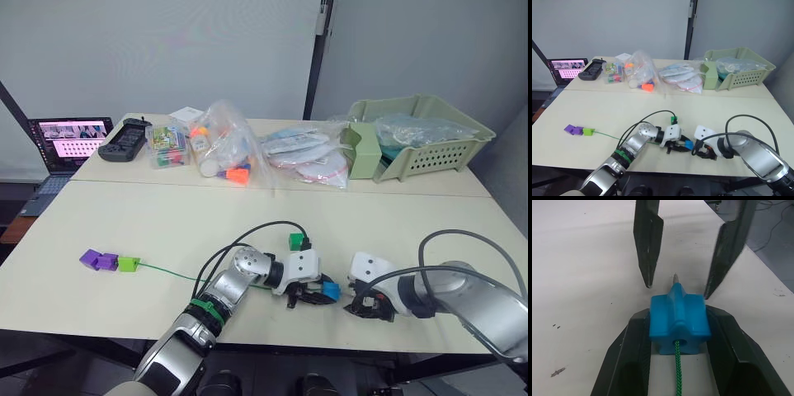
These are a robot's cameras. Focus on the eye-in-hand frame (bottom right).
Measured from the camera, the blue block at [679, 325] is 3 inches away.
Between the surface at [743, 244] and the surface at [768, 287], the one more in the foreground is the surface at [743, 244].
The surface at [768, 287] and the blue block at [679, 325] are 4 inches apart.
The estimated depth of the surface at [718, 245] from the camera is 4 inches.
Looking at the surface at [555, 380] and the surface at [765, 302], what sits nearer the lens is the surface at [555, 380].
